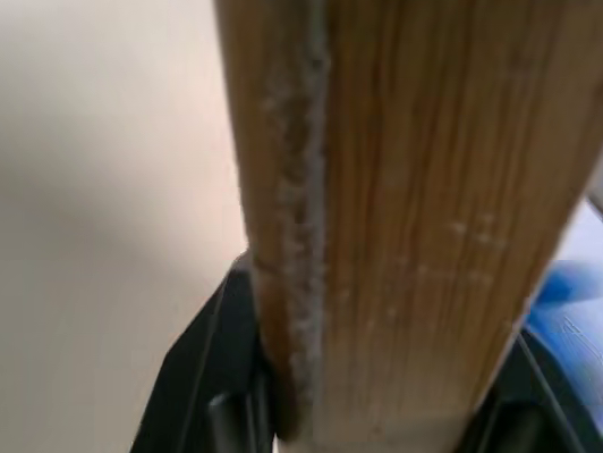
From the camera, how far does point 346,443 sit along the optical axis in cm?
6.2

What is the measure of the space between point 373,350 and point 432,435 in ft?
0.059

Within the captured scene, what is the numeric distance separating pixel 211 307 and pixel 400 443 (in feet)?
0.110

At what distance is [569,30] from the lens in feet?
0.126

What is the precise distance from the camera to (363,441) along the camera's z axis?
62 mm

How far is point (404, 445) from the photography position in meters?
0.062

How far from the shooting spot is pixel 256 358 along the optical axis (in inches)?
2.31

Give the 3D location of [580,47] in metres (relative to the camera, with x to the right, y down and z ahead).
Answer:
(0.025, -0.016, 0.039)

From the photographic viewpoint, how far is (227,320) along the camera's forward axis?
0.063 meters

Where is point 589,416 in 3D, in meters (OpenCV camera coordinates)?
(0.038, 0.025, 0.057)

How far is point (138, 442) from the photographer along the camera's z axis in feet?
0.182

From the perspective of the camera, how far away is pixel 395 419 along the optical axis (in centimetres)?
5.9

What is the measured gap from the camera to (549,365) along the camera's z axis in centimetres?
6.0

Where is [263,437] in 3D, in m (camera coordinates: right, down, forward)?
(-0.005, 0.029, 0.061)
